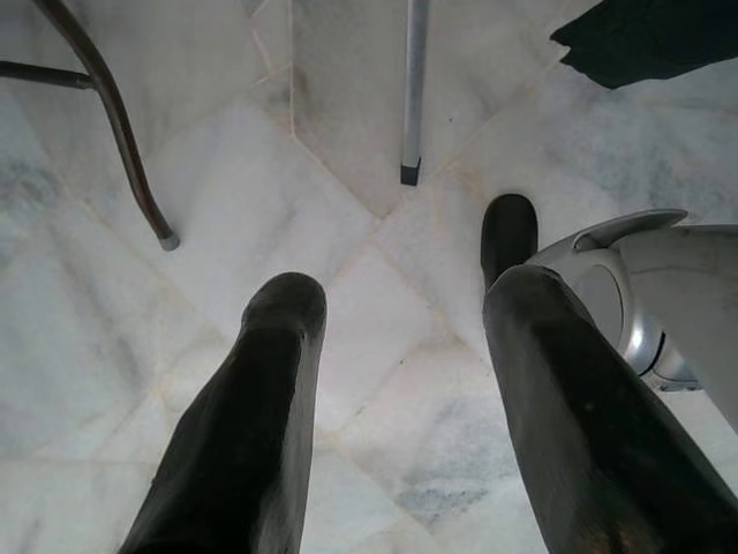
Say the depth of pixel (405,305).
about 62.2 centimeters
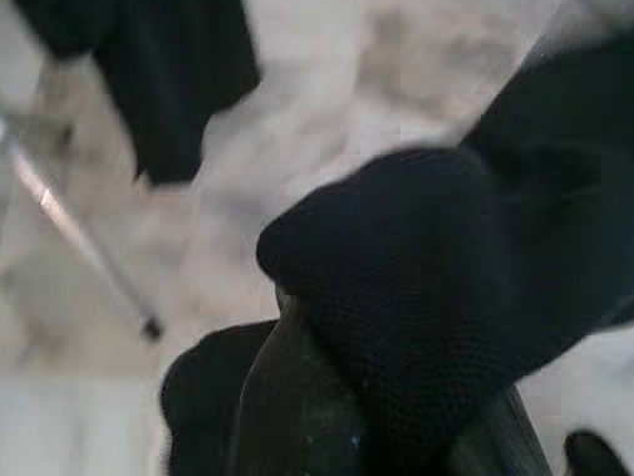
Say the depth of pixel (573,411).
about 73.8 centimeters
